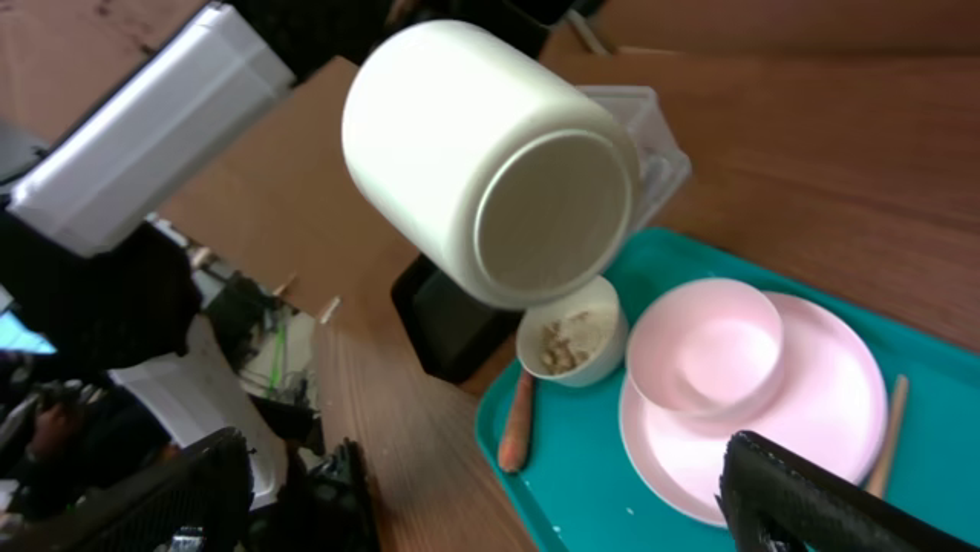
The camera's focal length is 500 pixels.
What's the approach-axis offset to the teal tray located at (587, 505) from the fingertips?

~230 mm

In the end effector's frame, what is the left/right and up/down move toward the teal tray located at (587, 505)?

right by 85 mm, then down by 282 mm

